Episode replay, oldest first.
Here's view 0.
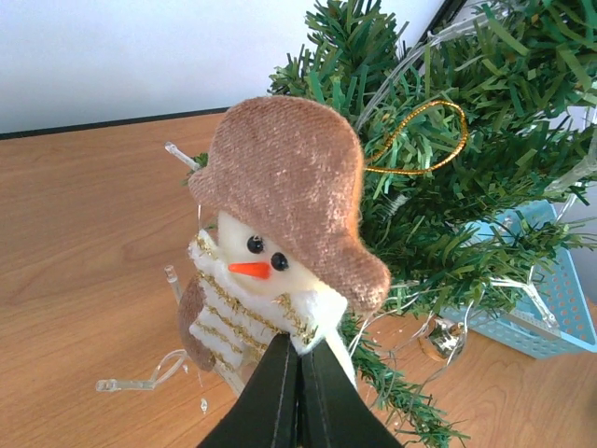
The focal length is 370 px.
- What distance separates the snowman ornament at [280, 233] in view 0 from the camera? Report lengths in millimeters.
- Seen from the camera, the snowman ornament at [280, 233] in view 0 lies at a depth of 83 millimetres.
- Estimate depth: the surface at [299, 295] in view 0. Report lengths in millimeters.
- The distance from the camera to the surface at [299, 295] in view 0 is 85 millimetres.
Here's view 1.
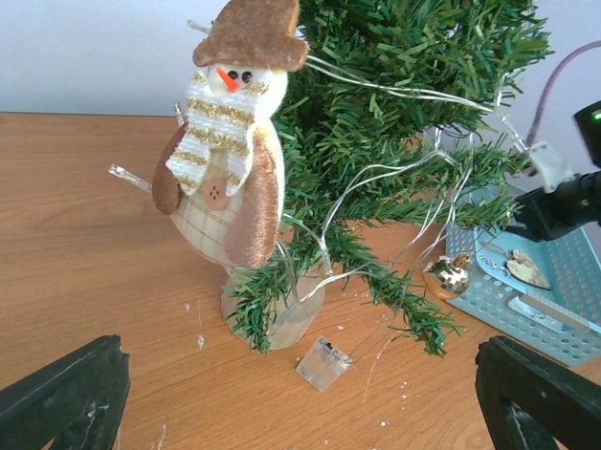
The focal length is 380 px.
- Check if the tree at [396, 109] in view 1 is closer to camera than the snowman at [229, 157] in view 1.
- No.
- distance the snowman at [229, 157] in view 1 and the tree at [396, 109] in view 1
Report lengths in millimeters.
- As the crow flies, the snowman at [229, 157] in view 1 to the tree at [396, 109] in view 1 is 102 millimetres.
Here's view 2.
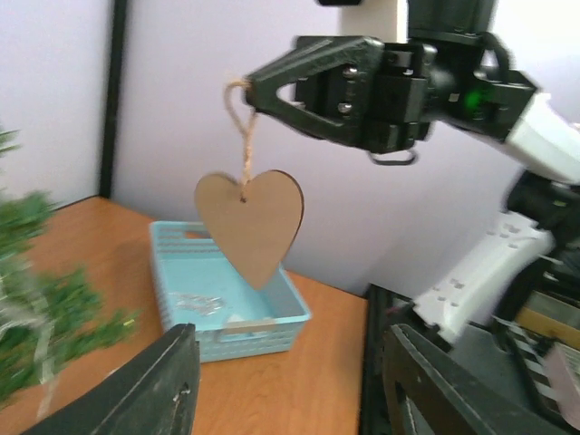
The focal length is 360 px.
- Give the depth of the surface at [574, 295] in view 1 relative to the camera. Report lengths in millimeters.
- Relative to the camera, the surface at [574, 295] in view 1 sits at a depth of 549 millimetres.
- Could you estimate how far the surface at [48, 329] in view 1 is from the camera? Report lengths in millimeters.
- The surface at [48, 329] in view 1 lies at roughly 304 millimetres from the camera.
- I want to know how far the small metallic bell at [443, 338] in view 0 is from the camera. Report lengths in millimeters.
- The small metallic bell at [443, 338] in view 0 sits 310 millimetres from the camera.
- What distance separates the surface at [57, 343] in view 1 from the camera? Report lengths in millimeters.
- The surface at [57, 343] in view 1 lies at roughly 299 millimetres from the camera.
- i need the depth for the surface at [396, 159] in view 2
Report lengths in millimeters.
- The range from the camera to the surface at [396, 159] in view 2 is 739 millimetres.
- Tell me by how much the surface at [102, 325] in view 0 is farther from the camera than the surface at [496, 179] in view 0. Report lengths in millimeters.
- With the surface at [496, 179] in view 0 set to zero depth, the surface at [102, 325] in view 0 sits at 206 millimetres.
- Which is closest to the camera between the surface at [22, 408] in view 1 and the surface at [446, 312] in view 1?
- Of the surface at [446, 312] in view 1 and the surface at [22, 408] in view 1, the one nearer the lens is the surface at [22, 408] in view 1.
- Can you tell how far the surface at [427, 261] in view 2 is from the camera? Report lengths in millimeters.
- The depth of the surface at [427, 261] in view 2 is 801 millimetres.
